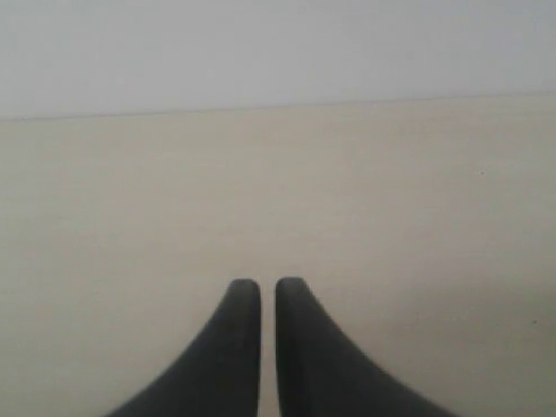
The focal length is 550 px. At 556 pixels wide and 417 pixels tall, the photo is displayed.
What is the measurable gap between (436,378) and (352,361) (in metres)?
0.272

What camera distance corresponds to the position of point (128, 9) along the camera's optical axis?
608 mm

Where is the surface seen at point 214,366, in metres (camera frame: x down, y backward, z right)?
(0.022, -0.080, -0.009)

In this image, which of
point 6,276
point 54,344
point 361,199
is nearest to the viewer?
point 54,344

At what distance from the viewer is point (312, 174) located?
53.9 centimetres

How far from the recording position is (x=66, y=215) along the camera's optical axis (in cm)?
50.4

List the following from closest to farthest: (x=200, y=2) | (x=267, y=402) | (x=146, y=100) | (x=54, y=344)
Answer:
(x=267, y=402)
(x=54, y=344)
(x=200, y=2)
(x=146, y=100)

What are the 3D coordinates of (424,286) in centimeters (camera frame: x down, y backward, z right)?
(5.4, -39.5, 10.3)

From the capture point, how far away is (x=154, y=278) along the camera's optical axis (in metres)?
0.420

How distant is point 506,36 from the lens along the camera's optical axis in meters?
0.620

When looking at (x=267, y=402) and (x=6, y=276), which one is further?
(x=6, y=276)

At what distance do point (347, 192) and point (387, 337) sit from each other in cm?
17.7

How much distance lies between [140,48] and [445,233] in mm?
403

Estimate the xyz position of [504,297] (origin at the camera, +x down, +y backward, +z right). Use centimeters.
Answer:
(6.0, -38.2, 15.2)

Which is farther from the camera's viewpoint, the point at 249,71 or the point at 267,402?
the point at 249,71

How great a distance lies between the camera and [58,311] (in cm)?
39.6

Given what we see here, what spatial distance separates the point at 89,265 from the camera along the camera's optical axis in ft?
1.442

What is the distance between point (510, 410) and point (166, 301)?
0.227m

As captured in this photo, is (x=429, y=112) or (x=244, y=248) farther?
(x=429, y=112)

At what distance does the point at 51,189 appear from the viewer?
545 millimetres

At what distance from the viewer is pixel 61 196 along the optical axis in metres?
0.533

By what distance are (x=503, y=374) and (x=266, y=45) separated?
0.436 meters

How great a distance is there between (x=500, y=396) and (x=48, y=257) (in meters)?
0.343
